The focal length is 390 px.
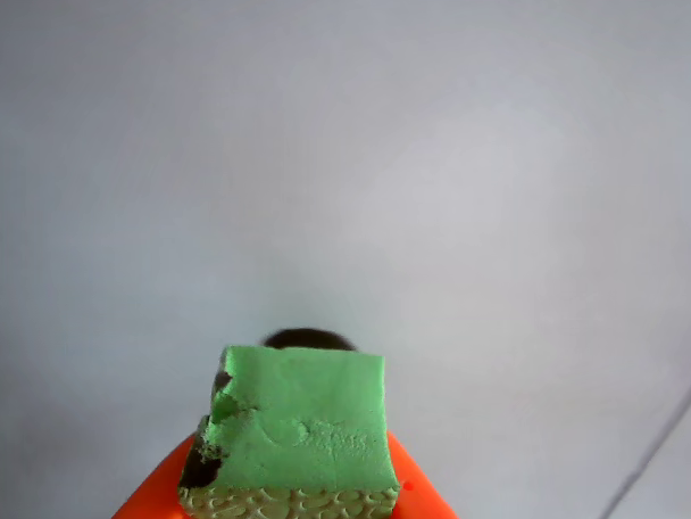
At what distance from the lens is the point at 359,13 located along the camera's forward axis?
79mm

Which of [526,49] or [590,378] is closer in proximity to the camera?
[526,49]

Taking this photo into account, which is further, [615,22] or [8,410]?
[8,410]

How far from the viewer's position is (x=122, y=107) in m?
0.084

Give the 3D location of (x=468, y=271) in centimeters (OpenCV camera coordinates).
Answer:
(3.0, 0.3, 9.7)

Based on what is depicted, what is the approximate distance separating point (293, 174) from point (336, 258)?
0.022 m

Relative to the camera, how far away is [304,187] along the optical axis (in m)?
0.090

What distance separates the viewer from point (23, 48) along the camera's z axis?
0.080m

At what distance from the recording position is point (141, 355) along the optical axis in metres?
0.102

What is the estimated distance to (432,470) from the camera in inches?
4.62

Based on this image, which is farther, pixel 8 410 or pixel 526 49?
pixel 8 410

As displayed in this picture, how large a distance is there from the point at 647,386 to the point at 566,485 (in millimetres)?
40

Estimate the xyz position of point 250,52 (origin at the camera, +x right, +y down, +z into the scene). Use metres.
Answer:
(-0.019, -0.042, 0.081)

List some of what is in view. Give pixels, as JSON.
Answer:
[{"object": "block", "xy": [300, 420]}]

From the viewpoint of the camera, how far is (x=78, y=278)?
0.311 ft

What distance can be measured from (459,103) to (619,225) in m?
0.048

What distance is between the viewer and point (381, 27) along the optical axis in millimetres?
80

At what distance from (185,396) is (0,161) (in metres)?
0.070
